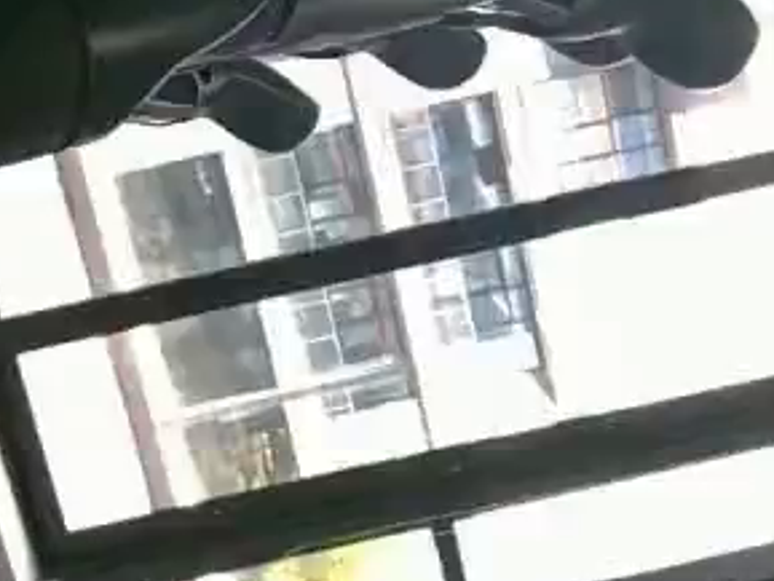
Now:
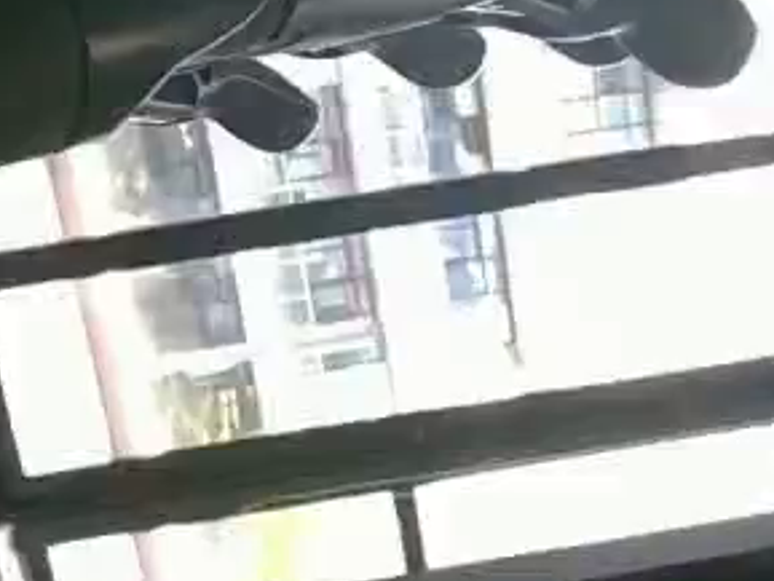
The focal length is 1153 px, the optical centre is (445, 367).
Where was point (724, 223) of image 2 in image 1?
[743, 240]
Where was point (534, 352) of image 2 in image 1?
[562, 380]
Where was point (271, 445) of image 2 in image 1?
[308, 488]
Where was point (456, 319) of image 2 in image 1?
[484, 351]
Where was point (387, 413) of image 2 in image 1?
[422, 449]
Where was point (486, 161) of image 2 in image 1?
[505, 193]
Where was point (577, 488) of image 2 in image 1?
[615, 514]
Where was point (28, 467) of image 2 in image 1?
[69, 522]
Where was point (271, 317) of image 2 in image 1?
[300, 359]
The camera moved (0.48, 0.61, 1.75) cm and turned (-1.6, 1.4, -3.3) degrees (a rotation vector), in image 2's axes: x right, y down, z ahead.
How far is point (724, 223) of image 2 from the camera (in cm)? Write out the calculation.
In image 1: (743, 240)
Lens distortion: small
Without the rotation = (743, 240) rotated by (1.6, -1.4, 3.3) degrees = (722, 225)
Shift in x = 722 - 724 = -2 px, too small to triangulate
Depth by eye: about 269.8 cm
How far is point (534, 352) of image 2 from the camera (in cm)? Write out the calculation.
In image 1: (562, 380)
Lens distortion: small
Without the rotation = (562, 380) rotated by (1.6, -1.4, 3.3) degrees = (534, 354)
Shift in y = 354 - 352 = 2 px, too small to triangulate
Depth by eye: about 279.4 cm
